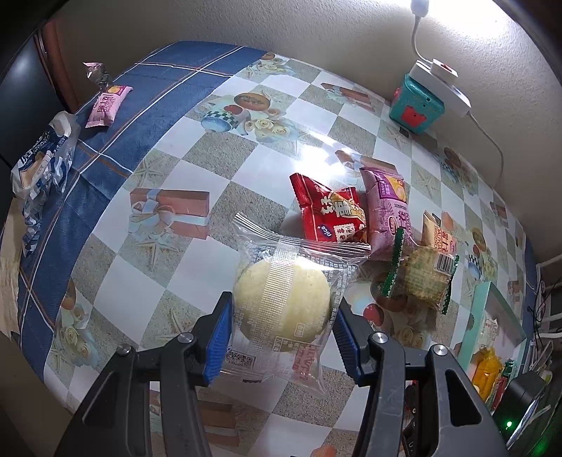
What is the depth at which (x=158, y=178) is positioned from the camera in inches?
7.72

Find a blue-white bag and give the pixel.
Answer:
[42, 165]

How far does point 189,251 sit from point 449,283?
0.244 m

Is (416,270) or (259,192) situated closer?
(416,270)

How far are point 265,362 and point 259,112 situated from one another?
275 mm

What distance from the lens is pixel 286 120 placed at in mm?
247

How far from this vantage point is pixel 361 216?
173 millimetres

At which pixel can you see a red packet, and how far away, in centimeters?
(327, 218), 17.1 centimeters

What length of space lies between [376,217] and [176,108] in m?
0.287

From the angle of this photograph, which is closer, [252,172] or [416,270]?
[416,270]

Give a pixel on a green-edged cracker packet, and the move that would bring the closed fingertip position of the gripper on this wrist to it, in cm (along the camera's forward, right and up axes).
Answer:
(418,278), offset (3.3, 12.4, 0.2)

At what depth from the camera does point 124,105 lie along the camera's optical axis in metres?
0.225

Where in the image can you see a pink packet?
[107, 105]

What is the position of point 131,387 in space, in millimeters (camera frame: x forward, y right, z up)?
(44, -47, -46)

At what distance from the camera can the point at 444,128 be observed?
0.297 meters

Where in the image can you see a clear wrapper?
(281,299)

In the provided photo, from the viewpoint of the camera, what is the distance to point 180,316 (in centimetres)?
16.1

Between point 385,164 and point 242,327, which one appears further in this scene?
point 385,164

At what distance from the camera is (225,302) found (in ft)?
0.314

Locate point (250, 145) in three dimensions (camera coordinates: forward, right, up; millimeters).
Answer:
(225, -33, 108)

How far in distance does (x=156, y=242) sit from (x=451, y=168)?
468mm

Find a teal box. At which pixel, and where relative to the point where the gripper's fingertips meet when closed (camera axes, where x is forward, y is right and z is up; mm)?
(416, 105), offset (112, 219, 251)

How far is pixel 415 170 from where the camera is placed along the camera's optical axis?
0.858 ft
